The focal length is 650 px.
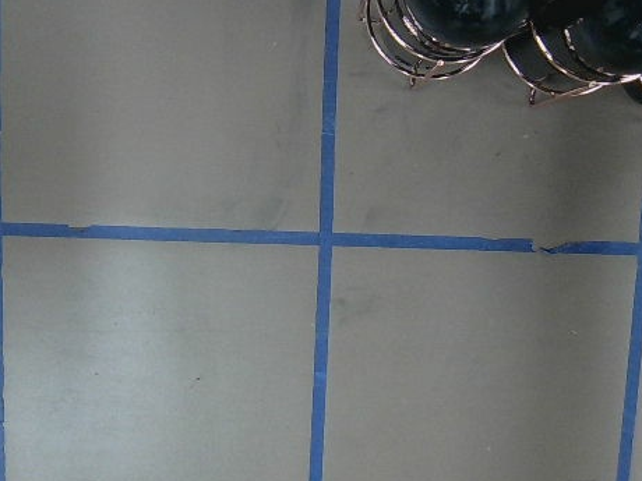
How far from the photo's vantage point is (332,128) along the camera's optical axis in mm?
470

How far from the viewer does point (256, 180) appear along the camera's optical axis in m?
0.473

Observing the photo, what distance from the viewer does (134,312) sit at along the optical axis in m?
0.481

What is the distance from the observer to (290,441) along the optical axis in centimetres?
49.0

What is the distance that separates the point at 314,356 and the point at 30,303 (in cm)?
21.6

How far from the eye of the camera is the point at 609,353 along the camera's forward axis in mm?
485

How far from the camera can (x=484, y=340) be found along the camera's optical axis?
1.586 feet

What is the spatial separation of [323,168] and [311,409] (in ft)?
0.598

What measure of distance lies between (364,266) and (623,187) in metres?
0.198

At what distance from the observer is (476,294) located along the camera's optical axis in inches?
18.93

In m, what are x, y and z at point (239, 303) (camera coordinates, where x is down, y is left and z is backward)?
(0.047, 0.061, -0.481)

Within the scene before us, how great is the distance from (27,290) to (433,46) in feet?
1.112

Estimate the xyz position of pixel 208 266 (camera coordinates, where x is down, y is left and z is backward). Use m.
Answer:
(0.020, 0.083, -0.478)

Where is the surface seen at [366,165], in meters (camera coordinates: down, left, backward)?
(-0.055, -0.033, -0.473)

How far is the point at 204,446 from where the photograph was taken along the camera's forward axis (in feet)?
1.607

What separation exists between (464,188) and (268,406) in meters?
0.219

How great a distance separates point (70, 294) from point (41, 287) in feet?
0.073

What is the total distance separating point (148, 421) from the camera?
1.601ft
